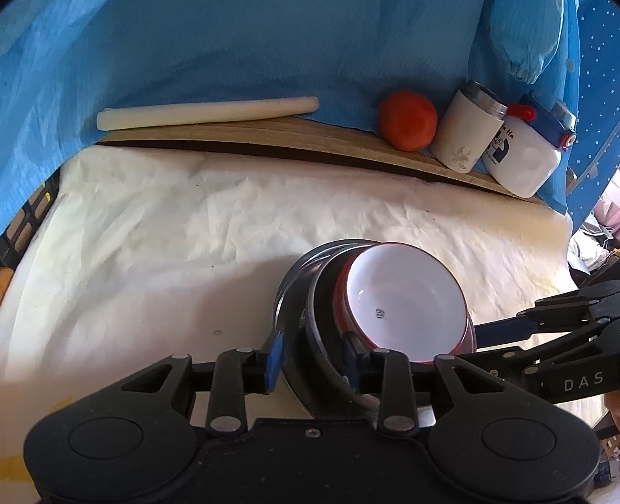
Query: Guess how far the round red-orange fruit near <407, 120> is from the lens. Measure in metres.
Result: 0.29 m
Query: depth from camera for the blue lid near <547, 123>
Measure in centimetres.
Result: 26 cm
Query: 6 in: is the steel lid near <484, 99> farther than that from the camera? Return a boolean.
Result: True
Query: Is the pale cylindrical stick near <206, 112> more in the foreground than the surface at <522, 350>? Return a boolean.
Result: False
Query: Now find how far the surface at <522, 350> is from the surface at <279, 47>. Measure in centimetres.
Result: 33 cm
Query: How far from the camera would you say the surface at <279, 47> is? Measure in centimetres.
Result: 26 cm
